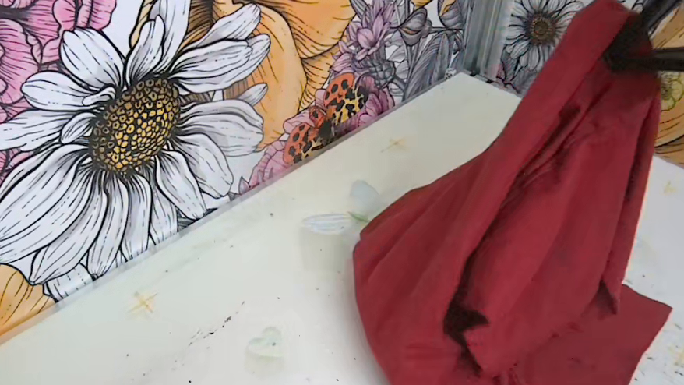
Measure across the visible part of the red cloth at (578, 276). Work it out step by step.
True size ≈ 22.4 cm
Endpoints: (466, 163), (647, 345)
Size in the image = √((647 - 466)² + (345 - 163)²) = 257 px
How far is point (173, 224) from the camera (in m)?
0.62
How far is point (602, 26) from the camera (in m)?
0.36
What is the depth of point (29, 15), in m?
0.41
